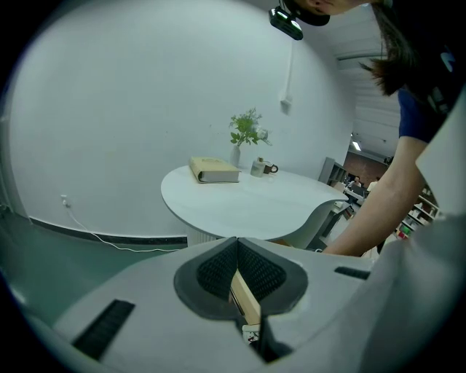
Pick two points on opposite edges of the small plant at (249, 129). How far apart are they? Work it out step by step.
Physical size ≈ 15.3 cm
Edges: (248, 110), (251, 142)
Apparent size = √((251 − 248)² + (142 − 110)²) = 32 px
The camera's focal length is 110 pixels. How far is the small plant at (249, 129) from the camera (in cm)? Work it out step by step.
Depth = focal length × physical size ÷ apparent size = 110 × 15.3 ÷ 32 = 52.6 cm
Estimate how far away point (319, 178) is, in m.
1.323
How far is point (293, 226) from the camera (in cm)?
22.9
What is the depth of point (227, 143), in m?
0.682
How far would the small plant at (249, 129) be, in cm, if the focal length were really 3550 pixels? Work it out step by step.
Depth = focal length × physical size ÷ apparent size = 3550 × 15.3 ÷ 32 = 1697.3 cm
